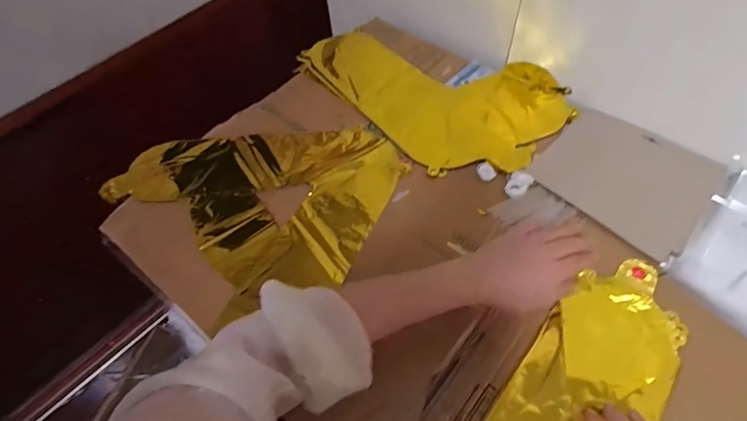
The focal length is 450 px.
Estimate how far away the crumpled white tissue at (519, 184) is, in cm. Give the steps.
Endpoints: (526, 173), (508, 196)
Actual size ≈ 3.8 cm
Apparent size = √((526 − 508)² + (196 − 173)²) = 29 px
Distance from the camera = focal length × actual size ÷ apparent size = 450 × 3.8 ÷ 29 = 59.0 cm
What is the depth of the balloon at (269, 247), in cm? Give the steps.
Endpoints: (99, 193), (393, 193)
Actual size ≈ 40.3 cm
Apparent size = 393 − 99 = 294 px
Distance from the camera = focal length × actual size ÷ apparent size = 450 × 40.3 ÷ 294 = 61.7 cm
